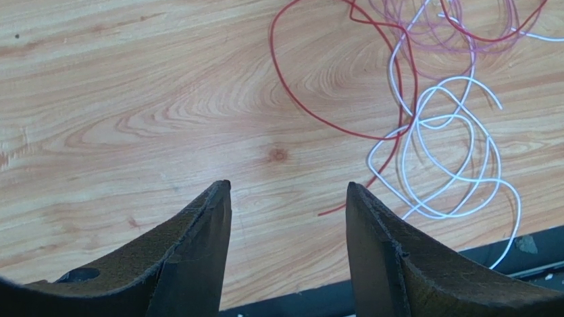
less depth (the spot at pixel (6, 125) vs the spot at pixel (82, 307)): the spot at pixel (82, 307)
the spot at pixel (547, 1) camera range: 366 millimeters
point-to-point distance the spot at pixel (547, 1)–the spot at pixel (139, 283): 421 millimeters
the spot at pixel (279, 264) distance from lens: 371 millimeters
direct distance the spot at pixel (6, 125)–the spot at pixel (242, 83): 196 millimeters
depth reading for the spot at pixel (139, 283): 66 millimeters
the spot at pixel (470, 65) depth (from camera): 367 millimeters
